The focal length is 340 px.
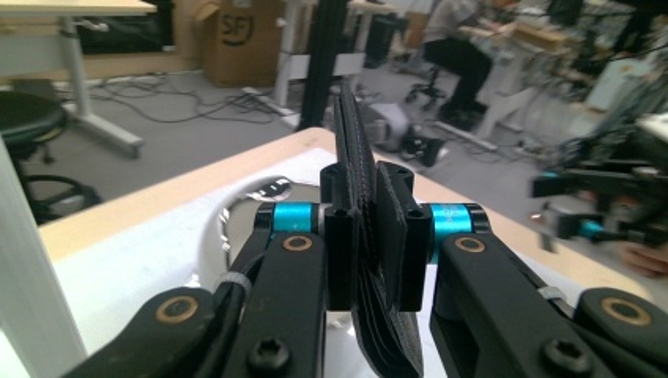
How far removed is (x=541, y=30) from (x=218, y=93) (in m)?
2.531

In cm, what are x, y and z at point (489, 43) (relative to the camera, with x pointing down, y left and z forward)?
(-116.5, -123.7, 271.4)

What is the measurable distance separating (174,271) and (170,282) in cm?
1.3

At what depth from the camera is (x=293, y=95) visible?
2610 mm

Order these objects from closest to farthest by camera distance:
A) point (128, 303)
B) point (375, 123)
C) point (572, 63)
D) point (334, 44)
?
point (128, 303) < point (334, 44) < point (375, 123) < point (572, 63)

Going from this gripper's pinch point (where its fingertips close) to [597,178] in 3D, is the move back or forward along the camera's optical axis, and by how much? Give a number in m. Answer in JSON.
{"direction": "forward", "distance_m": 0.224}

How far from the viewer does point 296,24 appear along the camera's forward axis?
223.0 centimetres

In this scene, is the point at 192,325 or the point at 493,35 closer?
the point at 192,325

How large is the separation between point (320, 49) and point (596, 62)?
310.1cm

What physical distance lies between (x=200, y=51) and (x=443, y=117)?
79.59 inches

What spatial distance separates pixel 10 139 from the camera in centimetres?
77.7

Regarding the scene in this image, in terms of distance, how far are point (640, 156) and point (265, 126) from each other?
1.924 m

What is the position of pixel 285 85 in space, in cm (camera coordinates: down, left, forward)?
(-71.0, 33.2, 235.0)

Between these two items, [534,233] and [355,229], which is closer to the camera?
[355,229]

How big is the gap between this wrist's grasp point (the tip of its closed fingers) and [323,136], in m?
0.575

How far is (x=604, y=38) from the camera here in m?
3.030

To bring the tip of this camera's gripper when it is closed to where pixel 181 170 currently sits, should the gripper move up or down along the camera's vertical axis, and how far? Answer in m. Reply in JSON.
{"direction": "up", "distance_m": 0.090}

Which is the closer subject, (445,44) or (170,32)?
(170,32)

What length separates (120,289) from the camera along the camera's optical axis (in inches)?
11.46

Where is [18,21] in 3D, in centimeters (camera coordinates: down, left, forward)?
(-67.9, 127.9, 138.0)

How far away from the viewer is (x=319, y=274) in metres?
0.066

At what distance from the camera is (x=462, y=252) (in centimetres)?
7.2

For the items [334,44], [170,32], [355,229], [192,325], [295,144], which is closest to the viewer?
[192,325]

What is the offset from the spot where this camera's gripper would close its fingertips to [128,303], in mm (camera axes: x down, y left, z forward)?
(88, 181, 169)

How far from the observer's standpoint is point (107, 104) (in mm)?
1907

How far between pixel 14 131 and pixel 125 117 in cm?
114.4

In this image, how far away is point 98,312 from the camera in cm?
27.0
